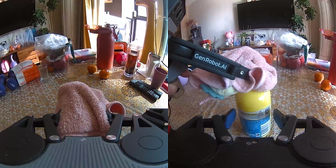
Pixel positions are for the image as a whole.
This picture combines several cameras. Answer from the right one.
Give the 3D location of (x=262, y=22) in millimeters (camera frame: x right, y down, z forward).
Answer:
(192, -1231, 1640)

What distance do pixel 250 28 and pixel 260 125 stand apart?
80.29 inches

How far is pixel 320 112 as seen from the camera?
0.720 feet

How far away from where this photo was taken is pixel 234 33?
6.624 feet

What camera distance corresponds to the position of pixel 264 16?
5.092ft

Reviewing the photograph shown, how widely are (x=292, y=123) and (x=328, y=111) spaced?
242 millimetres

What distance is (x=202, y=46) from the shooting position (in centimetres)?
216.5

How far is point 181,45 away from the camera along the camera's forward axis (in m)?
0.063

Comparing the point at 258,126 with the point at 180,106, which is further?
the point at 180,106

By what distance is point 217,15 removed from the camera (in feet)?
6.208

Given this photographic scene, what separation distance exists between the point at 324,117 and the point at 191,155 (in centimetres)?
29.3

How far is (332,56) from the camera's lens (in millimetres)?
318

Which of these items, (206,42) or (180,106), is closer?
(180,106)

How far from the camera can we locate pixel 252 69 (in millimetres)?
134

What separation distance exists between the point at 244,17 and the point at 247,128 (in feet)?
7.013

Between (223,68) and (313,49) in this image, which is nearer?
(223,68)

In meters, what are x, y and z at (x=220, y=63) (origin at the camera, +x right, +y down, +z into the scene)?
(-0.033, -0.021, 0.094)
